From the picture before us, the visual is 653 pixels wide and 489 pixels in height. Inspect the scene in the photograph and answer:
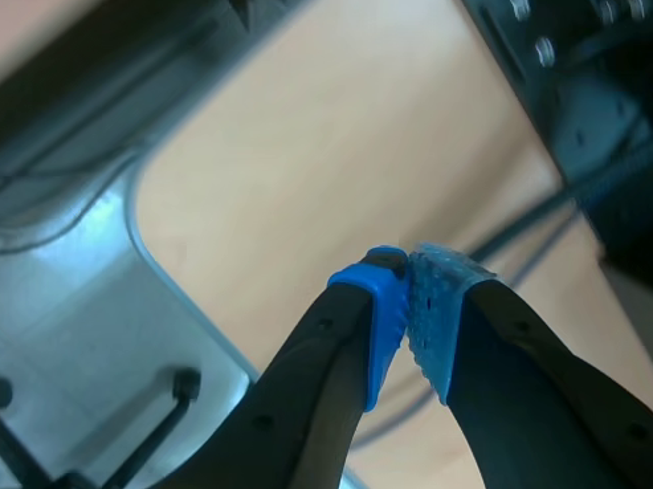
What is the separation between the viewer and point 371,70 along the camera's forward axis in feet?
0.99

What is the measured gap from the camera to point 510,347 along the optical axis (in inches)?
3.29

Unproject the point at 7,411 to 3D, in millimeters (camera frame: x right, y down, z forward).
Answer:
(-678, 356, 1141)

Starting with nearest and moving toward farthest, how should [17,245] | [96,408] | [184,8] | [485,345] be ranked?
[485,345]
[184,8]
[17,245]
[96,408]

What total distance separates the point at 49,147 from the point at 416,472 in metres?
0.45

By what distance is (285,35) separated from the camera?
29.5 cm

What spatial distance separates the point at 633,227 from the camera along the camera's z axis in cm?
33.2

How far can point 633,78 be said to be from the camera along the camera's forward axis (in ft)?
1.00

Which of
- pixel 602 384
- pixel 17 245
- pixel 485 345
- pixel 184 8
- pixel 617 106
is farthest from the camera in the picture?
pixel 17 245

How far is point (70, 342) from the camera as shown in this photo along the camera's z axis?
3.647 feet

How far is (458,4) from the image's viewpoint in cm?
29.7

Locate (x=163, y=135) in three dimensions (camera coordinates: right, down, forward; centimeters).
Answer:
(-9.3, -6.2, 30.5)

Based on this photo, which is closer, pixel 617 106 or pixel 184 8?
pixel 617 106

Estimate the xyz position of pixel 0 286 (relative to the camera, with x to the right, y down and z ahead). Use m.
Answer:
(-0.645, 0.085, 1.067)

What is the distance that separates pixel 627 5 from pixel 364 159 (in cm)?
17.5

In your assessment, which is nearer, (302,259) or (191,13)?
(302,259)

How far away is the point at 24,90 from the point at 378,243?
0.32 meters

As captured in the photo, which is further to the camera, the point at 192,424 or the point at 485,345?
the point at 192,424

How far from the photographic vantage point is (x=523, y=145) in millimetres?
320

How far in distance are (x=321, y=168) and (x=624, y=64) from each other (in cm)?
19.4

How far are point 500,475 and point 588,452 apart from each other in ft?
0.09

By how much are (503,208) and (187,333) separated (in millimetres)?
919

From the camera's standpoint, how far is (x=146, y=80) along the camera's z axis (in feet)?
1.80
